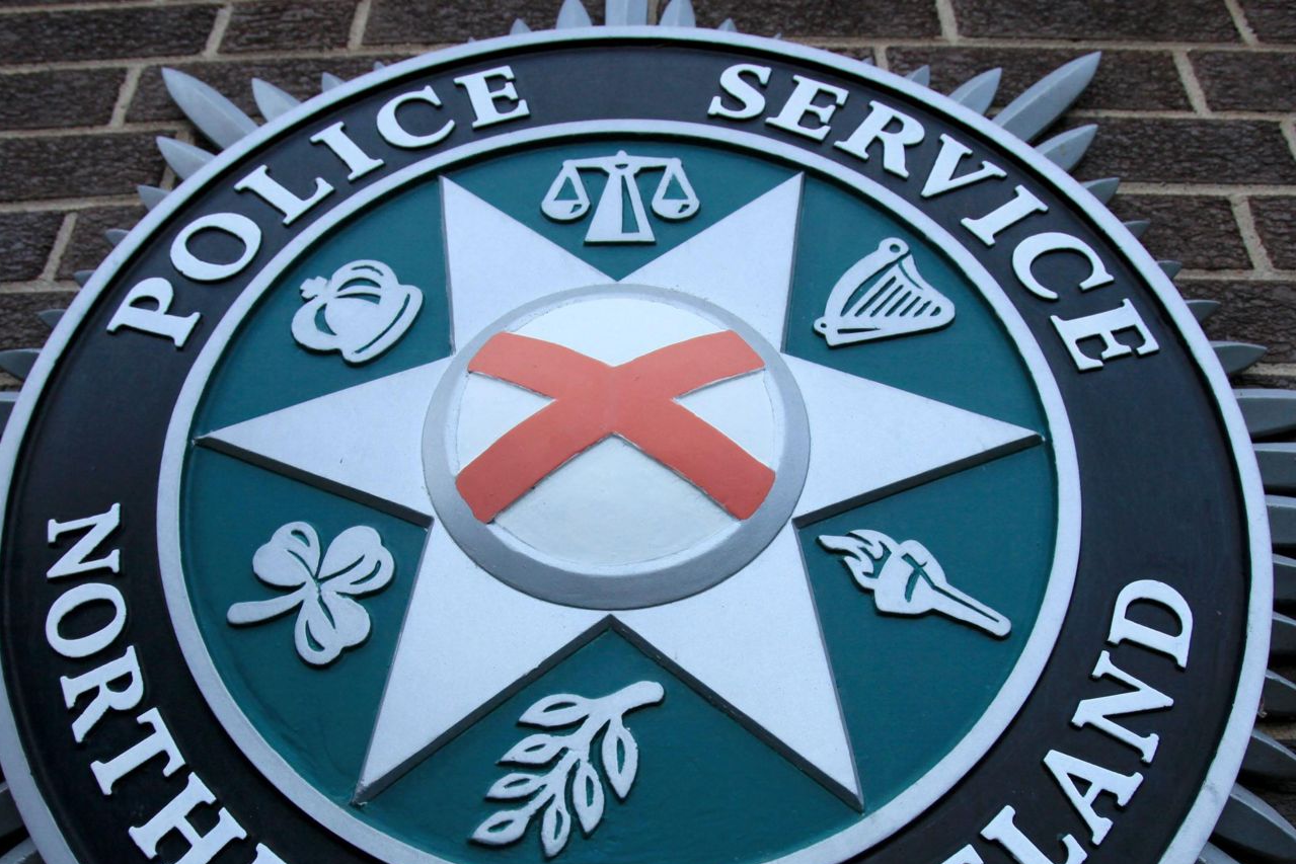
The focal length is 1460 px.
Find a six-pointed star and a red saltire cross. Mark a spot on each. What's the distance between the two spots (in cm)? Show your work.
Six-pointed star: pixel (692, 632), depth ≈ 85.5 cm
Red saltire cross: pixel (615, 415), depth ≈ 90.3 cm
Offset across the image ≈ 14.0 cm
Depth offset = 90.3 - 85.5 = 4.8 cm
Total distance = sqrt(offset across the image^2 + depth offset^2) = sqrt(14.0^2 + 4.8^2) = 14.8 cm
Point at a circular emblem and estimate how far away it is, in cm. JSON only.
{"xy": [619, 593], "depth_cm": 86.2}
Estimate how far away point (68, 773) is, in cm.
85.3
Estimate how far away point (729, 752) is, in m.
0.830
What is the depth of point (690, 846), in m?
0.810
